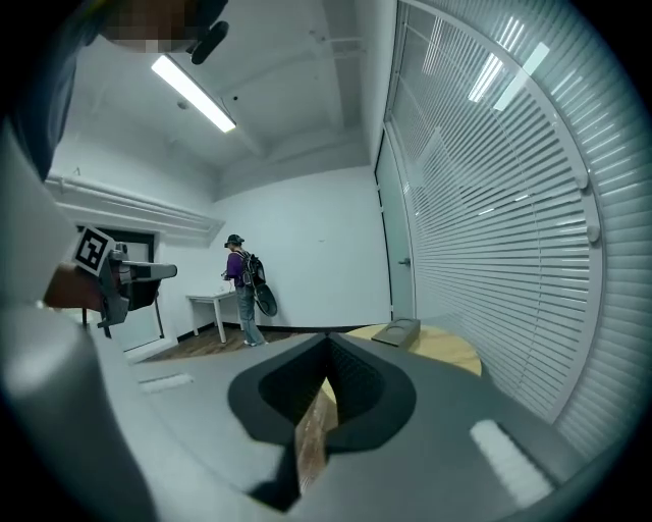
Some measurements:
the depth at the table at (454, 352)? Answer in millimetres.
roughly 435 millimetres

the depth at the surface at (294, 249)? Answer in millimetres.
roughly 2281 millimetres

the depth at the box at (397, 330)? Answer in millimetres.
roughly 602 millimetres

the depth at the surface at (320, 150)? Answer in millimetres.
roughly 2143 millimetres

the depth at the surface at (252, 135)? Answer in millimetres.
roughly 1858 millimetres

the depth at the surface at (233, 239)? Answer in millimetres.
roughly 1785 millimetres

